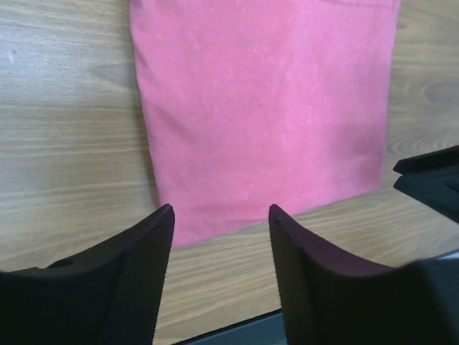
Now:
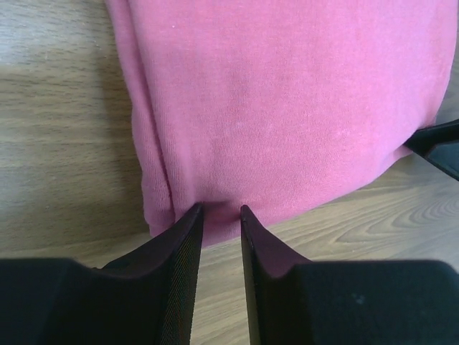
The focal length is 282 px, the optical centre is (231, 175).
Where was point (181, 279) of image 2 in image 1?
on the gripper
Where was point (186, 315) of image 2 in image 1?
on the gripper
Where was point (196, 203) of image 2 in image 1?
moved
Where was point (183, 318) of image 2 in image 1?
on the gripper
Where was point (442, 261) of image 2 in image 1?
on the gripper
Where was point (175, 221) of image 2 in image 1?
on the gripper
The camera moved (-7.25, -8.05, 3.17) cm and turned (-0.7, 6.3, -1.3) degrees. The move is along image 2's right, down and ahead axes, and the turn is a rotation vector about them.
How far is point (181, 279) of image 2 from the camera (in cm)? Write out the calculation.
In image 1: it moves with the camera, so can't triangulate
Estimated depth: about 9.1 cm
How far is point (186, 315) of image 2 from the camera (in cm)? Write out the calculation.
In image 1: it moves with the camera, so can't triangulate
Estimated depth: about 10.2 cm
